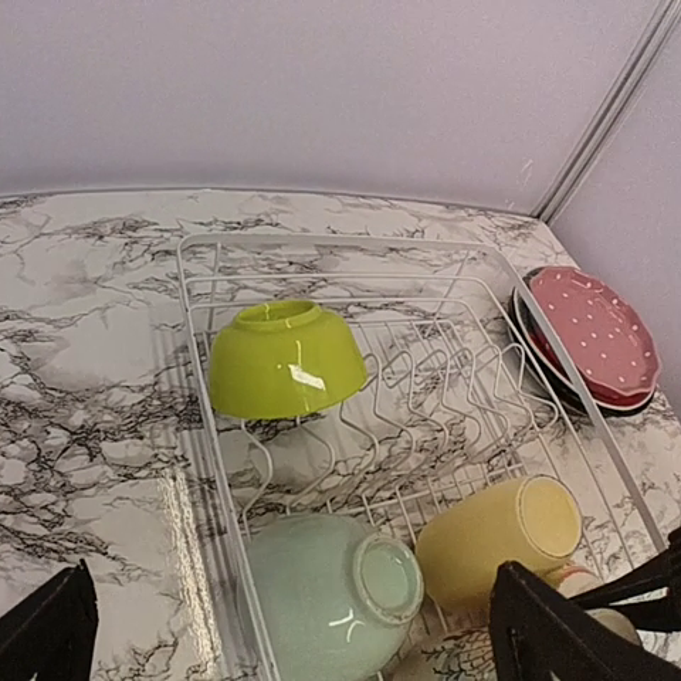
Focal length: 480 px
Question: To centre the yellow mug in the photo, should the yellow mug be slid left or right, as seen from the camera?
Answer: left

Question: A stop to keep the yellow mug from being dragged toward the gripper should go on which side of the yellow mug, right or left, in the camera's view?
Answer: left

Question: Which side of the image has the rack at x=456, y=412 in it, right or left?
Answer: right

